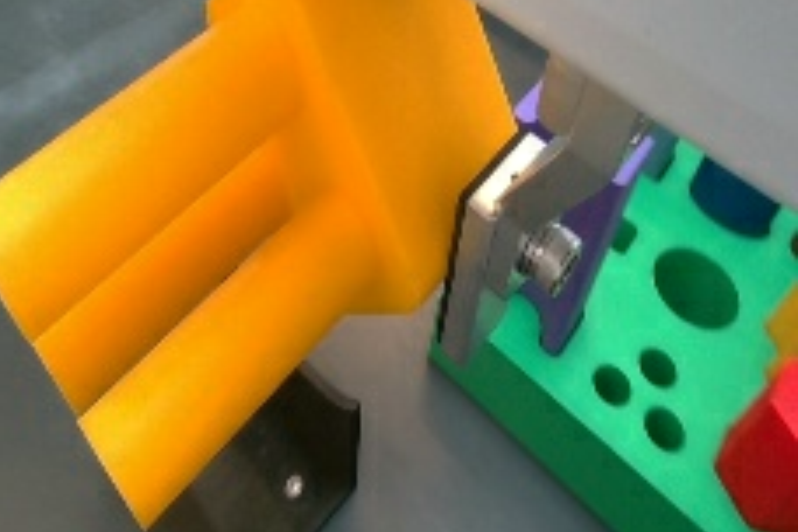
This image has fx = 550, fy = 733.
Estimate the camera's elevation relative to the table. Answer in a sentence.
It's 12.3 inches up.
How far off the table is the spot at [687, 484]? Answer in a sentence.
Its height is 1.9 inches.
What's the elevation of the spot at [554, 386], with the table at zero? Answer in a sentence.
Its height is 2.0 inches.
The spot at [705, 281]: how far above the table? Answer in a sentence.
Its height is 1.4 inches.
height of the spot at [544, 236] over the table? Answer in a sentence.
Its height is 9.1 inches.
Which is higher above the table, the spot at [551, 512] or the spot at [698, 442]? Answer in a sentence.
It's the spot at [698, 442].
